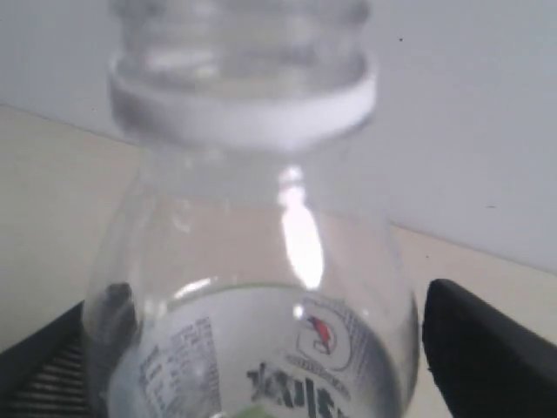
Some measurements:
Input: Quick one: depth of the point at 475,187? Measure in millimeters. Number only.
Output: 349
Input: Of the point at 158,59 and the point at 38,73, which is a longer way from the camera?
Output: point at 38,73
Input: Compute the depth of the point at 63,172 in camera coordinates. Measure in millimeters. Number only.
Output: 524
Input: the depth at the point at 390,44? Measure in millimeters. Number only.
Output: 330
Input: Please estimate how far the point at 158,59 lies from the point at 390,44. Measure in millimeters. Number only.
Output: 271
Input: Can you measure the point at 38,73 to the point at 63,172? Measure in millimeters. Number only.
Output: 170
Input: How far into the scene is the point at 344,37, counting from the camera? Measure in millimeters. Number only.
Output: 352
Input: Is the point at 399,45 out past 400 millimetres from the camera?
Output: No
